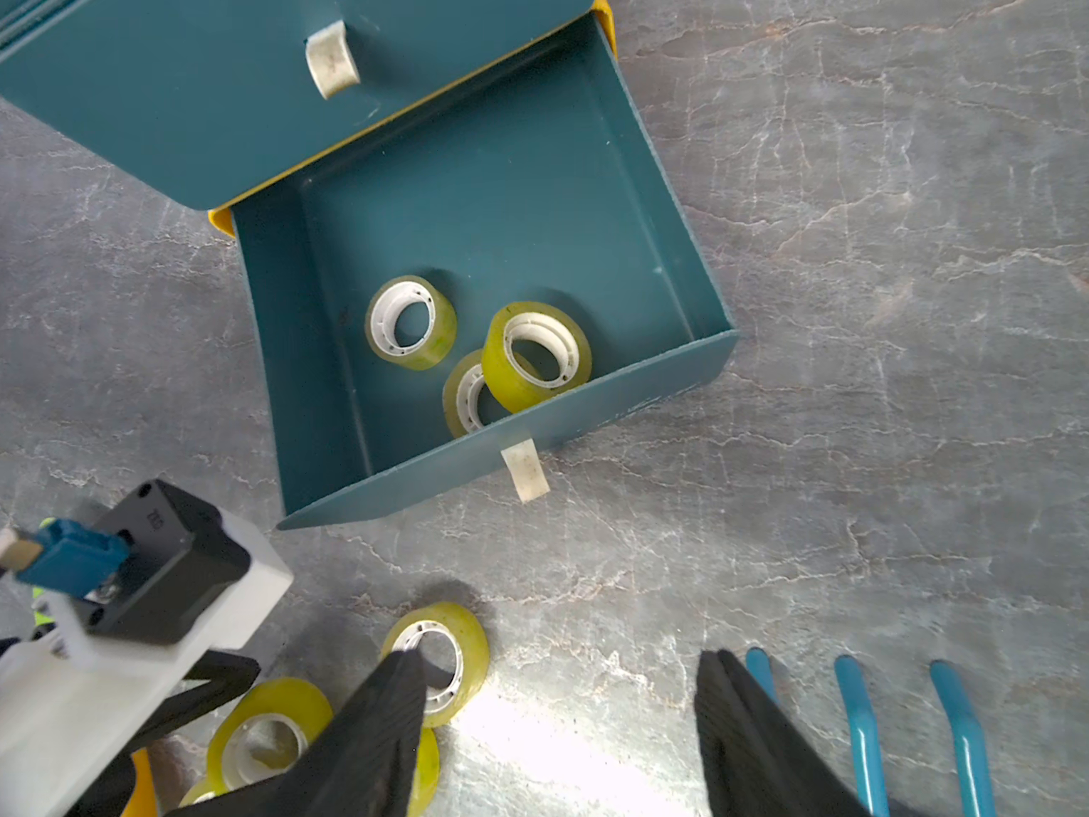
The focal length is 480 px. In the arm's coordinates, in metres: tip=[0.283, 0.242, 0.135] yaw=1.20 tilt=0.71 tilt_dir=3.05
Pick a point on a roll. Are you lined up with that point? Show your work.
Roll: at (406, 292)
Where the gripper would land, going straight down: (618, 597)
Error right in the picture ≈ -0.105 m
Error up in the picture ≈ 0.136 m
Picture right, in the arm's axes = (cos(yaw), sin(yaw)) = (cos(1.20), sin(1.20)) = (0.362, 0.932)
Picture up, in the arm's axes = (-sin(yaw), cos(yaw)) = (-0.932, 0.362)
Move = error right × picture right + error up × picture up = -0.105 × (0.362, 0.932) + 0.136 × (-0.932, 0.362) = (-0.165, -0.049) m
New position = tip + move = (0.283, 0.242) + (-0.165, -0.049) = (0.118, 0.193) m
Length of the move = √((-0.165)² + (-0.049)²) = 0.172 m
Lined up (within 0.02 m)? 0.172 ≥ 0.02, so no
